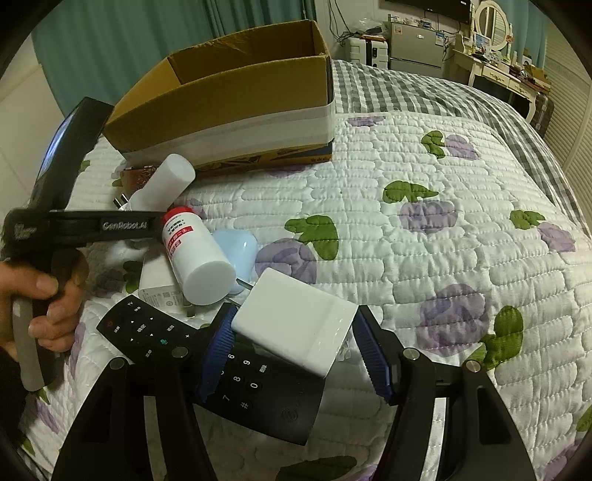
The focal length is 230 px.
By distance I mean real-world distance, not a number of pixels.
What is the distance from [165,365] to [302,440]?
2.87 inches

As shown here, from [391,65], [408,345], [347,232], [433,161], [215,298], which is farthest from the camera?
[391,65]

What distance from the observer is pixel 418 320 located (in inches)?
4.52

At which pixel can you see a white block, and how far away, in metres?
(296,326), 0.100 metres

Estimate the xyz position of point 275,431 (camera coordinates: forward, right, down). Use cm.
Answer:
(8.4, -1.0, 8.9)

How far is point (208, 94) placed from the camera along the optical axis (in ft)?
0.43

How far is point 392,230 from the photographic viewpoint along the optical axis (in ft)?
0.50

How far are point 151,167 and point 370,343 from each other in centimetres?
23.3

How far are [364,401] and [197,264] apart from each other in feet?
0.40

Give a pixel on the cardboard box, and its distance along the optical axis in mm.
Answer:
(237, 96), 135 mm

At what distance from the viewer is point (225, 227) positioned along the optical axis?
19.2 cm

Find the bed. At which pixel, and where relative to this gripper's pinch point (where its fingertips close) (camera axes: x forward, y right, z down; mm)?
(426, 237), offset (12, 89, -44)

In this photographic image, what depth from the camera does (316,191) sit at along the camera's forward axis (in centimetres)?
19.2

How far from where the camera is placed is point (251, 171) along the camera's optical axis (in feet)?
0.73

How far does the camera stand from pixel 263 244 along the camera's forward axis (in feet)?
0.56

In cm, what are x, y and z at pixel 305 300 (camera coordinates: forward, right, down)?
(10.7, 0.5, 2.5)

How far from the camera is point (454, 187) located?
161 mm

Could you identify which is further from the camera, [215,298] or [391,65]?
[391,65]

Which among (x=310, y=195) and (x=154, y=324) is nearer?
(x=154, y=324)

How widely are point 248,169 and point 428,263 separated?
18.4cm
